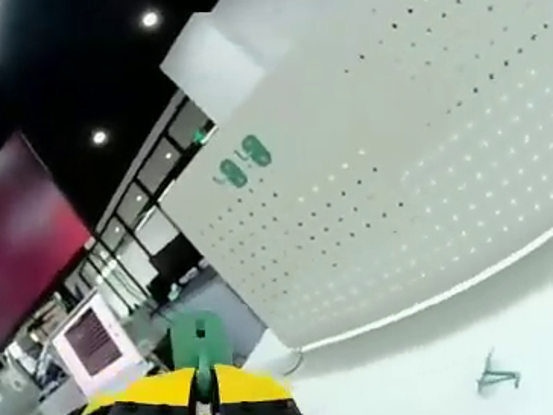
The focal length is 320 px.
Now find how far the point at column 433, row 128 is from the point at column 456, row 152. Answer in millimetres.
around 38 millimetres
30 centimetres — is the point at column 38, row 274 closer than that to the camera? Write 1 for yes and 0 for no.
0
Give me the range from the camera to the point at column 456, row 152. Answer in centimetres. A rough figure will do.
around 32 centimetres
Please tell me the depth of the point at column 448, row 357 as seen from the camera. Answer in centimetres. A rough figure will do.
around 30 centimetres
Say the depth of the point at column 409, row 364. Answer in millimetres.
around 339 millimetres
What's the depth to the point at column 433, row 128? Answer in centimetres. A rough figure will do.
around 32 centimetres
